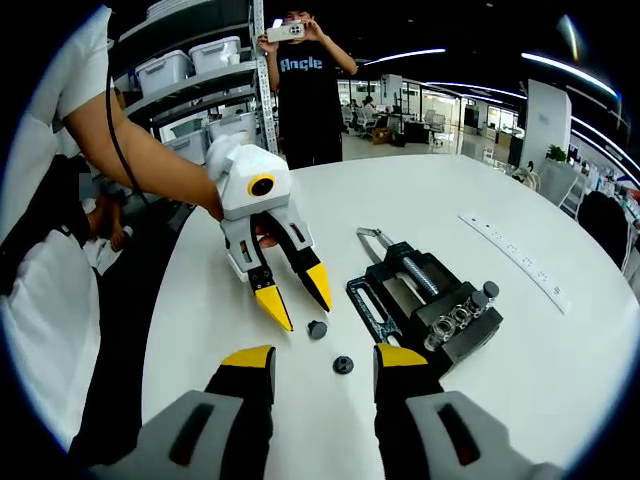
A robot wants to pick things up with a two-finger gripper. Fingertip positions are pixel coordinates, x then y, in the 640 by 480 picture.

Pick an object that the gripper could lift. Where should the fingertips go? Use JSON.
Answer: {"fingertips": [[309, 310], [327, 350]]}

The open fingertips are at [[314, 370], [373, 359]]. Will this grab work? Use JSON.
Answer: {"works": false, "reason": "slips"}

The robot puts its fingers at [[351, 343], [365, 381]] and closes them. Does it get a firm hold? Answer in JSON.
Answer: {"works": false, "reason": "slips"}

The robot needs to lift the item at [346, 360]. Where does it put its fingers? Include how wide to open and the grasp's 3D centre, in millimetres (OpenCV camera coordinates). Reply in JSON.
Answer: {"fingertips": [[338, 346], [349, 385]], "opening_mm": 42, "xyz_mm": [19, 111, 175]}

